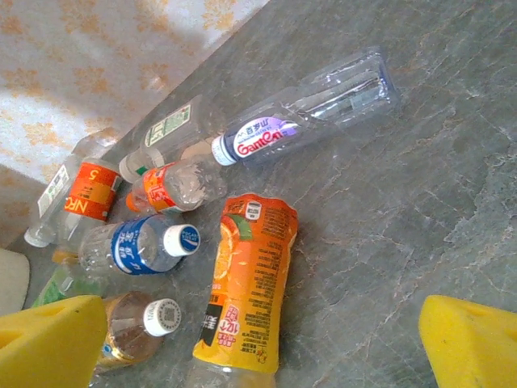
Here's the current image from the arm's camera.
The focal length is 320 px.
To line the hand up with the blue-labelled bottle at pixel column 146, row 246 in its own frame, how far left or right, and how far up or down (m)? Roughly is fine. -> Left 0.11 m; down 0.11 m.
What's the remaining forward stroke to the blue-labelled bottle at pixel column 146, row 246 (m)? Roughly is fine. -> 0.19 m.
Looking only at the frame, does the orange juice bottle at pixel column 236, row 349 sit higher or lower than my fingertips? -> Lower.
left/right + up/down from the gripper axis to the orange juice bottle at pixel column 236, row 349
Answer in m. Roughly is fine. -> Left 0.02 m; down 0.11 m.
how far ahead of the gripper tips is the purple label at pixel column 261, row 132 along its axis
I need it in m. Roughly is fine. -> 0.21 m.
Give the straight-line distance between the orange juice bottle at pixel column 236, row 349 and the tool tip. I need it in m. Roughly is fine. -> 0.13 m.
